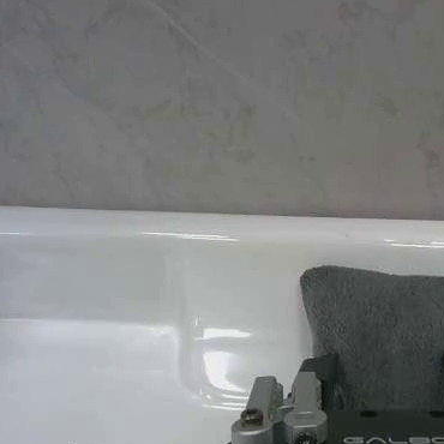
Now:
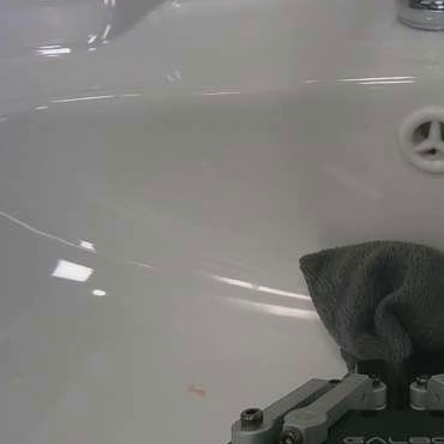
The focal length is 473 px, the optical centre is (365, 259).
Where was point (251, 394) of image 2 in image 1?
out of view
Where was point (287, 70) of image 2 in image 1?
out of view
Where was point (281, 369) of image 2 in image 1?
out of view
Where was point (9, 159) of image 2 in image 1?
out of view
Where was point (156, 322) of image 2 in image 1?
out of view
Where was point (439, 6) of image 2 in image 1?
out of view
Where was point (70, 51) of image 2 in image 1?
out of view
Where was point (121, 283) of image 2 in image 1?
out of view
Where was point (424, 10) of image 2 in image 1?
out of view
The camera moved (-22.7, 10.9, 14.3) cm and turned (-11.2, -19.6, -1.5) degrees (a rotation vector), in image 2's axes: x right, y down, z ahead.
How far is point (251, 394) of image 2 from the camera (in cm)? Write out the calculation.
Match in image 1: out of view, so can't triangulate
Estimated depth ~ 24.2 cm
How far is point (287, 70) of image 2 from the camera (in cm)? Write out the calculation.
Match in image 1: out of view, so can't triangulate
Estimated depth ~ 20.2 cm
